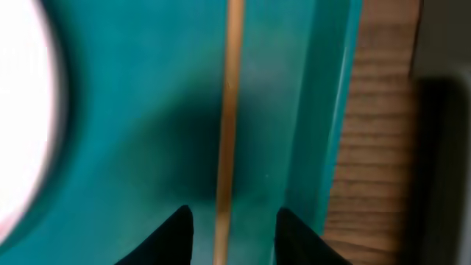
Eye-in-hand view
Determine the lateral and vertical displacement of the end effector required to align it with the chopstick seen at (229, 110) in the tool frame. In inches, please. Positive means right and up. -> [-0.1, 1.3]
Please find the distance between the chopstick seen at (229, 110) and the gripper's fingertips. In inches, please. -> 1.9
